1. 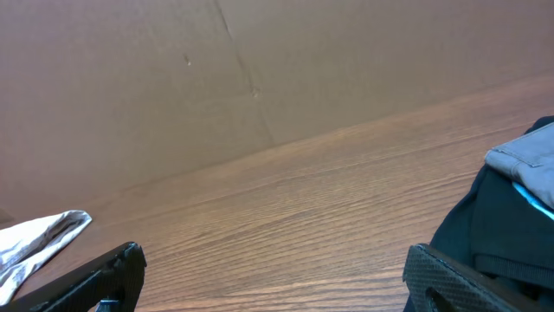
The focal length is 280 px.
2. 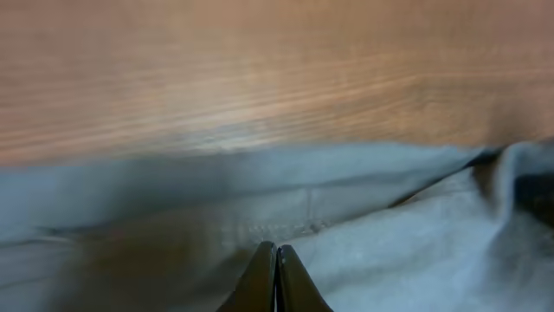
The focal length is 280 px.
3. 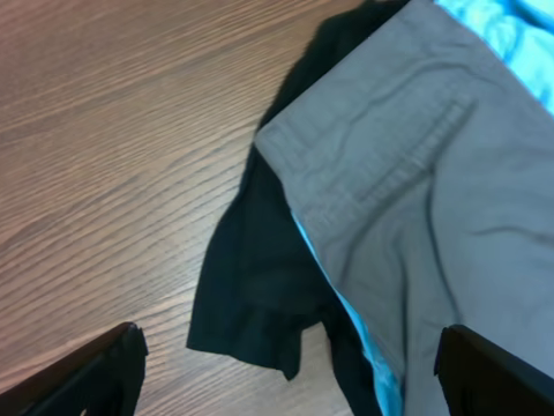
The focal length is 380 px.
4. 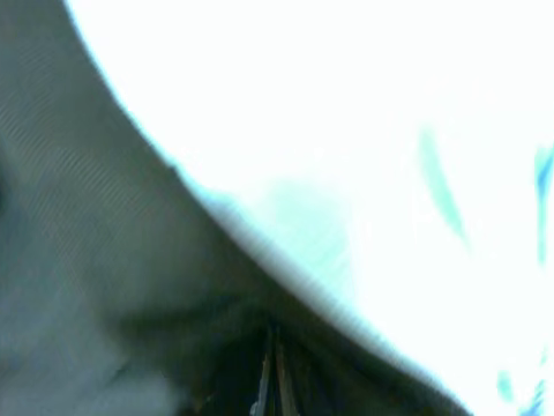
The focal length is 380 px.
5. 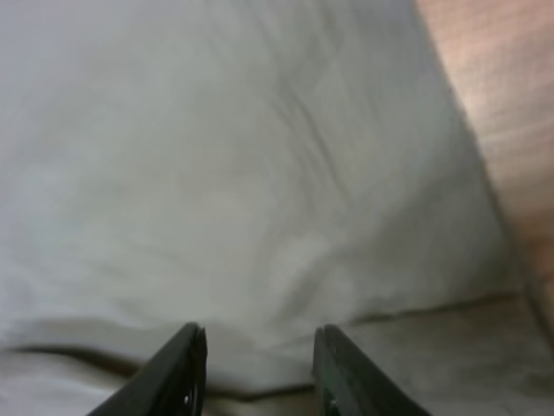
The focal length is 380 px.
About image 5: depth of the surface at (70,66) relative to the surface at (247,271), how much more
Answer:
Along the optical axis, the surface at (70,66) lies beyond the surface at (247,271) by 0.043m.
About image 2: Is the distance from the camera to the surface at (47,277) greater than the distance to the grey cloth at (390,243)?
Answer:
no
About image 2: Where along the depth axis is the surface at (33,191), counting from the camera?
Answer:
Seen from the camera, the surface at (33,191) lies at a depth of 0.124m.
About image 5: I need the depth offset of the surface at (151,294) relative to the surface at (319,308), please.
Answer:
Subtracting the depth of the surface at (319,308) from that of the surface at (151,294) gives 0.036m.
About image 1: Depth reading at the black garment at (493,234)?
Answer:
The camera is separated from the black garment at (493,234) by 0.247m.
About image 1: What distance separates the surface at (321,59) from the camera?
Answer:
From the lens, the surface at (321,59) is about 0.545m away.
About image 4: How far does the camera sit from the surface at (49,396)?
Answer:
The z-distance from the camera to the surface at (49,396) is 0.116m.
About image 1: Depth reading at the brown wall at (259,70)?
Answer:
The brown wall at (259,70) lies at roughly 0.565m from the camera.
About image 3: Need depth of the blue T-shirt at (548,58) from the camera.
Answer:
The distance between the lens and the blue T-shirt at (548,58) is 0.327m.
